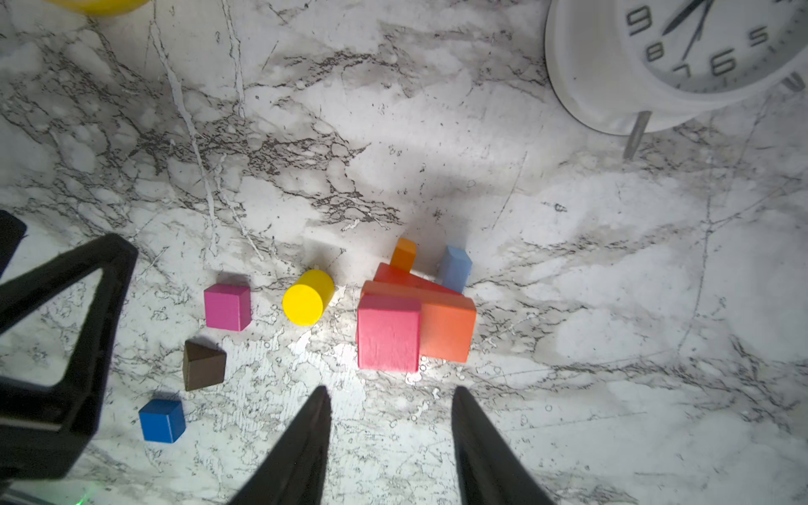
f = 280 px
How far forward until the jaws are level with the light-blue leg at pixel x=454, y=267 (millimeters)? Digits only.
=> 96
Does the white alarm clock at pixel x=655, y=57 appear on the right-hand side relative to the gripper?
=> Yes
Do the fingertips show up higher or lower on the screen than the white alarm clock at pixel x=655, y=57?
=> Lower
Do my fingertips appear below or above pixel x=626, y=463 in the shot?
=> Above
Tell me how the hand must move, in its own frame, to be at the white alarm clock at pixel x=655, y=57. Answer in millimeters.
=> right 131, up 101, forward 99
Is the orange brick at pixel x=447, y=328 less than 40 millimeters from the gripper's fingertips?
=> No
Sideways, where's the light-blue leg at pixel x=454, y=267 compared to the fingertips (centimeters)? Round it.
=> right 4
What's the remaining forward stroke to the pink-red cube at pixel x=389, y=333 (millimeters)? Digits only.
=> 38
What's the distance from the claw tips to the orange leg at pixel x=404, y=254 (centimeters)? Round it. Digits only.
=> 10
